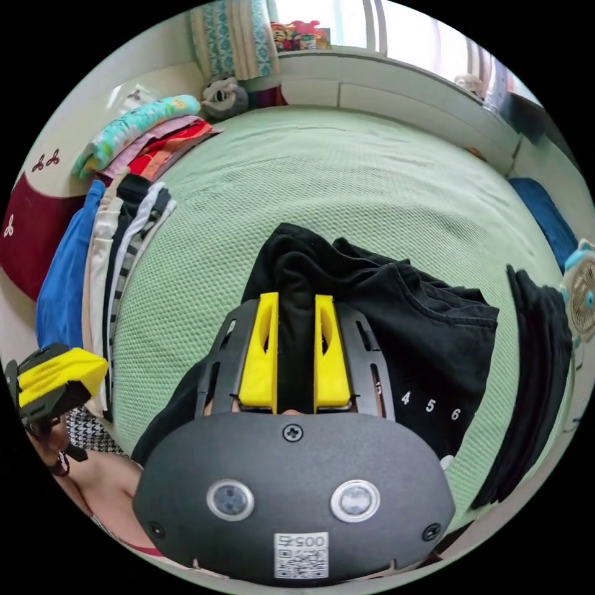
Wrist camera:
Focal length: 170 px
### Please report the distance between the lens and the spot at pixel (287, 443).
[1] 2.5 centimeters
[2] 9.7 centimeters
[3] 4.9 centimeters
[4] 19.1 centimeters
3

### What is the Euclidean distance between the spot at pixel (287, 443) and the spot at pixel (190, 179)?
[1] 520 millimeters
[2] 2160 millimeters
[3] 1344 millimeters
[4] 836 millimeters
1

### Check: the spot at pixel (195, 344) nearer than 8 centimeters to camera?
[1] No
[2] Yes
1

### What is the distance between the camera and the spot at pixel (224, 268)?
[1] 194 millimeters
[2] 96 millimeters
1

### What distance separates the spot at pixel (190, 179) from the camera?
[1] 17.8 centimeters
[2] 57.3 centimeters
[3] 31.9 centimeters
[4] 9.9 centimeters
3

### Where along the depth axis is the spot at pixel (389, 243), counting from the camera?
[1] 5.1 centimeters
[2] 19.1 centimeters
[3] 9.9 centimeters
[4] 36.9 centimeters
2

